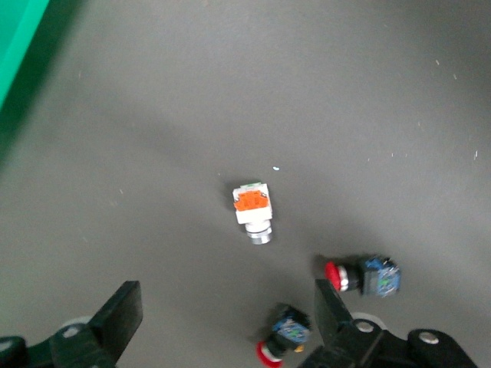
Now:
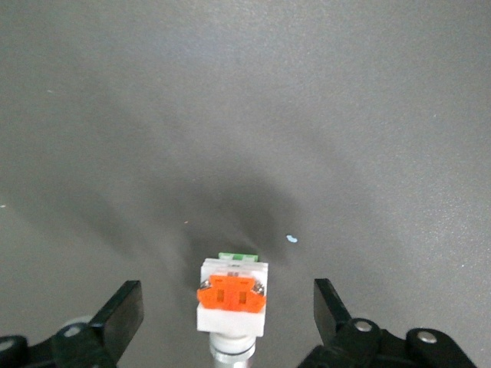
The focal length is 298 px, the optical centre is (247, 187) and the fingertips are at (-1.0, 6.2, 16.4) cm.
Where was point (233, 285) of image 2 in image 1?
[250, 196]
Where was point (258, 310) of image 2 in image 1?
[266, 205]
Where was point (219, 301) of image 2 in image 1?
[245, 205]
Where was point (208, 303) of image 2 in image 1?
[240, 208]
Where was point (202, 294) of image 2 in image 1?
[236, 204]
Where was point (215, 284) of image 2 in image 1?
[241, 197]
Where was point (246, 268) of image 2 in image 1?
[255, 188]
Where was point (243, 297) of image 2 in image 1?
[256, 200]
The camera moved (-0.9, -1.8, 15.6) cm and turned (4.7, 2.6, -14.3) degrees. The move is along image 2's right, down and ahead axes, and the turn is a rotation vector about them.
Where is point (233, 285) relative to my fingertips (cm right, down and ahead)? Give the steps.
Same point in image 1: (250, 196)
Lens distortion: small
Without the rotation = (250, 196) rotated by (-4.7, -2.6, 14.3) degrees = (231, 219)
Disparity in y = 219 - 285 = -66 px
Pixels from centre = 219 - 187 = 32 px
Depth = (focal length * move down - pixels from centre * move ahead) / disparity = (298 * (-1.8) - 32 * 15.6) / (-66) = (-536.4 - 499.2) / (-66) = -1035.6 / (-66) = 15.7 cm
Right of the camera = (x - centre x) * depth / focal length = (233 - 247) * 15.7 / 298 = -0.7 cm
Down from the camera = (y - centre y) * depth / focal length = (285 - 187) * 15.7 / 298 = 5.2 cm
Offset = (right, down, depth) - fingertips = (-0.7, 5.2, 15.7) - (-1.0, 6.2, 16.4) = (0.3, -1.0, -0.7) cm
Between the fingers? maybe
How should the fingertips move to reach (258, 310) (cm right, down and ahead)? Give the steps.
Same point in image 1: (266, 205)
Lens distortion: small
Without the rotation = (266, 205) rotated by (-4.7, -2.6, 14.3) degrees = (245, 232)
Disparity in y = 232 - 310 = -78 px
Pixels from centre = 232 - 187 = 45 px
Depth = (focal length * move down - pixels from centre * move ahead) / disparity = (298 * (-1.8) - 45 * 15.6) / (-78) = (-536.4 - 702) / (-78) = -1238.4 / (-78) = 15.9 cm
Right of the camera = (x - centre x) * depth / focal length = (258 - 247) * 15.9 / 298 = 0.6 cm
Down from the camera = (y - centre y) * depth / focal length = (310 - 187) * 15.9 / 298 = 6.6 cm
Offset = (right, down, depth) - fingertips = (0.6, 6.6, 15.9) - (-1.0, 6.2, 16.4) = (1.6, 0.4, -0.5) cm
Between the fingers? yes
